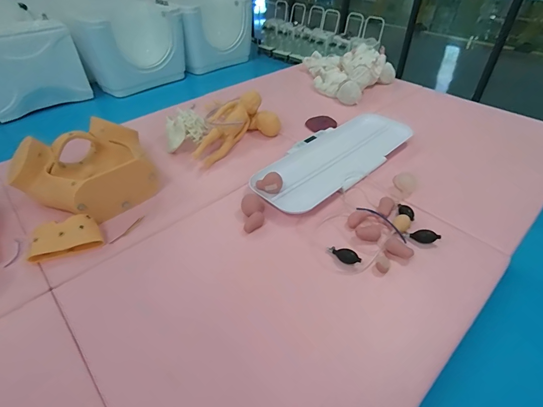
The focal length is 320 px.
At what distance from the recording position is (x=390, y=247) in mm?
904

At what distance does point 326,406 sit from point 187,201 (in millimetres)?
718

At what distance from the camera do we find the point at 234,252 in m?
0.955

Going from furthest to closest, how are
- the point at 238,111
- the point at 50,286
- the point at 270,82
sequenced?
the point at 270,82 → the point at 238,111 → the point at 50,286

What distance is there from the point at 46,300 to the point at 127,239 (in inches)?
9.56

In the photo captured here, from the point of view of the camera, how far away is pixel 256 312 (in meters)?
0.878

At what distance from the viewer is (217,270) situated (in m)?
0.938

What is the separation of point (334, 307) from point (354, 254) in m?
0.151

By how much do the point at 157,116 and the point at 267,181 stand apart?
81.0 centimetres

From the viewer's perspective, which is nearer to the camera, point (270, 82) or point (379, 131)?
point (379, 131)

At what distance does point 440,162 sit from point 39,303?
139.8 centimetres

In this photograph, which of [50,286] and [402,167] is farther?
[402,167]

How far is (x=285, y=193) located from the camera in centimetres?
107.5

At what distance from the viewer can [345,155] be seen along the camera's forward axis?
1.224 metres

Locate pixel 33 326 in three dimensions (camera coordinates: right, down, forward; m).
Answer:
(-0.581, 0.300, 0.783)

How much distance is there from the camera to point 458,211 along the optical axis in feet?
3.319

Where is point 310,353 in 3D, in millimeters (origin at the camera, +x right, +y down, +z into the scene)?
(96, 371, 783)

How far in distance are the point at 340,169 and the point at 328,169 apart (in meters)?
0.043

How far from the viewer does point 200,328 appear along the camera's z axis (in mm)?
864

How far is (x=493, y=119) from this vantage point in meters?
1.530

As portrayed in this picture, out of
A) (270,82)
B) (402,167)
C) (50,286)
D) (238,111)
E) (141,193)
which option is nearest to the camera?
(50,286)

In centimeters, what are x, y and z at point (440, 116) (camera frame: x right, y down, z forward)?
(84.2, -43.1, 156.5)
